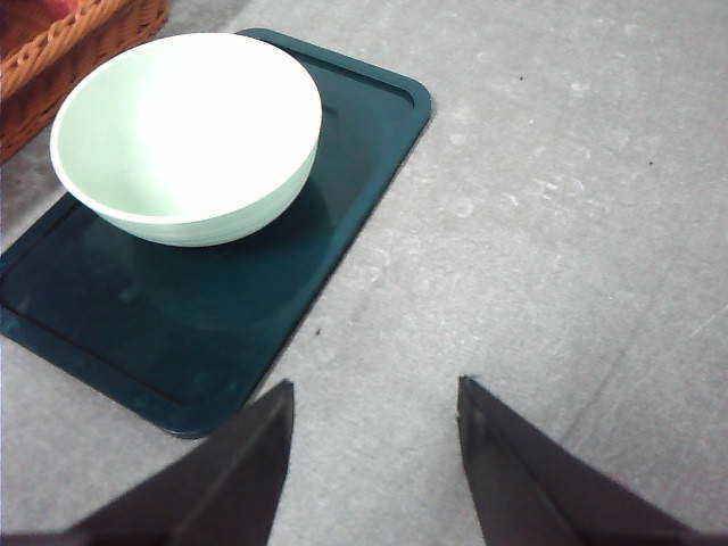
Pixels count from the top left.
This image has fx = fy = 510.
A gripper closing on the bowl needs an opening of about 12 centimetres.
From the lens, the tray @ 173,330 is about 27 centimetres away.
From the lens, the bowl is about 31 centimetres away.
